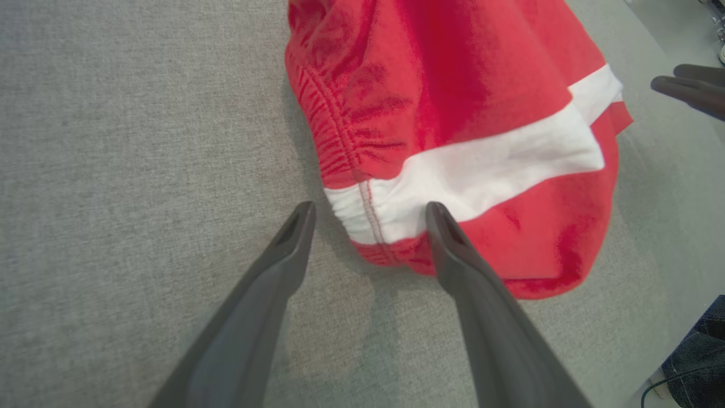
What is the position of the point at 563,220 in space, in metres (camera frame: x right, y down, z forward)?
(0.091, 0.011, 0.123)

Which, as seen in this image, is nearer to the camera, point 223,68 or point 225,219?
point 225,219

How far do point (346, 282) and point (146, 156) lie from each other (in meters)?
0.10

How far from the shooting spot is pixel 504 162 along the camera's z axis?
11.1cm

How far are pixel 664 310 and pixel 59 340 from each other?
0.40 meters

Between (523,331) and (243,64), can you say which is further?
(243,64)

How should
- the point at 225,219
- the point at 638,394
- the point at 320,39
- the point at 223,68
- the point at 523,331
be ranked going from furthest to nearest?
the point at 638,394, the point at 223,68, the point at 225,219, the point at 320,39, the point at 523,331

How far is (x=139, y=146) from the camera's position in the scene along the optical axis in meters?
0.12

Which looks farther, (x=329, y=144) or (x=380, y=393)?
(x=380, y=393)

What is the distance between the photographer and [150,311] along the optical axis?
10.2 centimetres

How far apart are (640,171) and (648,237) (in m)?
0.07

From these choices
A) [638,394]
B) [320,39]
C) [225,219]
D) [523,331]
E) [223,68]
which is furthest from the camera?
[638,394]

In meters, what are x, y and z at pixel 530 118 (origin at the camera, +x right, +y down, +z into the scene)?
(0.063, -0.029, 0.102)

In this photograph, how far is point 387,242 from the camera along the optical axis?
0.10 m

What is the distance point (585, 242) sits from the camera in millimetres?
121

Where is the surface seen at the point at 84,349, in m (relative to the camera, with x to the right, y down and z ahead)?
(-0.099, 0.055, 0.092)

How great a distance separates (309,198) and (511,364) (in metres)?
0.10

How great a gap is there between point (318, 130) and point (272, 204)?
0.04 metres

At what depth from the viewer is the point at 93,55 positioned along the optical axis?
0.402 ft

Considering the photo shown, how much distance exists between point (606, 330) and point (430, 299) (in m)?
0.15

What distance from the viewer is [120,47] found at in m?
0.13

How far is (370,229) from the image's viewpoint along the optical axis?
0.335 feet

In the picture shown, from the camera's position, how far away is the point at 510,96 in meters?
0.10
